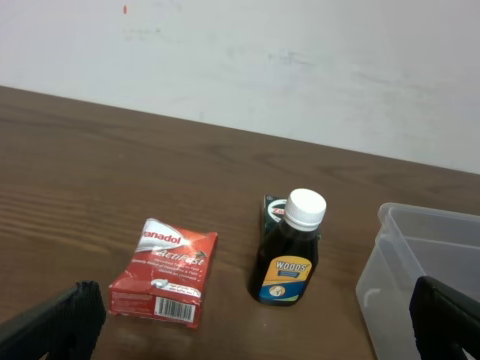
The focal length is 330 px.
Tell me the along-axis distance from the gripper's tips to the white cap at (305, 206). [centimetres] about 14.1 centimetres
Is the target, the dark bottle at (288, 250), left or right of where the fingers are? right
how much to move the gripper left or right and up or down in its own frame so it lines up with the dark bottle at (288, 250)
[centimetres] 3.2 centimetres right, then 9.1 centimetres down
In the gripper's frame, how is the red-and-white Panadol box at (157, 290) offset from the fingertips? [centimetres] 6.9 centimetres left, then 11.0 centimetres down, then 11.3 centimetres forward
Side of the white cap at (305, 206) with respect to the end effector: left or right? right
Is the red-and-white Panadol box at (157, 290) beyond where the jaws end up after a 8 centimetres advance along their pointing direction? yes
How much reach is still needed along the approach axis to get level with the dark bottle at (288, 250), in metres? about 0.137 metres
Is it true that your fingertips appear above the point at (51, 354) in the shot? yes
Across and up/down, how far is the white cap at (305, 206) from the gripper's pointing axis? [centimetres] 4.3 centimetres right, then 5.3 centimetres down
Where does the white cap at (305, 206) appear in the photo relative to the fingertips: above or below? above
